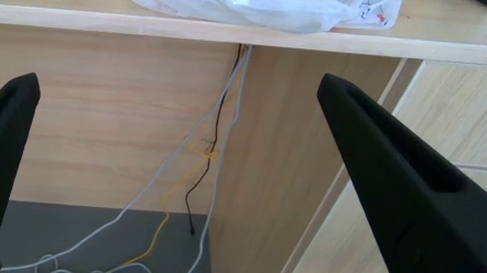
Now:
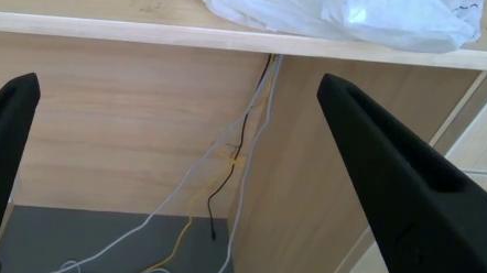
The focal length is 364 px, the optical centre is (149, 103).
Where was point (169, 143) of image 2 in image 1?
[144, 138]
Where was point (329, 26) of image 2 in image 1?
[229, 11]
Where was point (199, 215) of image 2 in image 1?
[177, 210]
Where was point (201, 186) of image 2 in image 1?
[178, 182]
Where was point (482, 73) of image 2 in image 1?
[401, 60]
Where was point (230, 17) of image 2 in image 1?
[144, 3]
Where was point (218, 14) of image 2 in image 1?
[134, 1]
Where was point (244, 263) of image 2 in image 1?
[218, 259]
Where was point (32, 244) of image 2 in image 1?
[10, 238]
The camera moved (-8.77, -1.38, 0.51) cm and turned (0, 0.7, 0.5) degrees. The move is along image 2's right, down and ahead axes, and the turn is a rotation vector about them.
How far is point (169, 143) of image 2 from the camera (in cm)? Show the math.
Match in image 1: (144, 138)
Lens distortion: small
Without the rotation = (144, 138) rotated by (0, -0.7, -0.5) degrees = (140, 138)
Parallax in x = 140 − 169 = -29 px
Pixels from centre = 140 − 149 = -9 px
Depth = (focal length × move right − pixels from centre × move ahead) ÷ parallax = (364 × (-8.77) − (-9) × 0.51) ÷ (-29) = (-3192.28 − (-4.59)) ÷ (-29) = -3187.69 ÷ (-29) = 109.9 cm
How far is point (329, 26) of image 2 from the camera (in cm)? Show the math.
Match in image 1: (229, 11)
Lens distortion: small
Without the rotation = (229, 11) rotated by (0, -0.7, -0.5) degrees = (224, 11)
Parallax in x = 224 − 329 = -105 px
Pixels from centre = 224 − 149 = 75 px
Depth = (focal length × move right − pixels from centre × move ahead) ÷ parallax = (364 × (-8.77) − 75 × 0.51) ÷ (-105) = (-3192.28 − 38.25) ÷ (-105) = -3230.53 ÷ (-105) = 30.8 cm
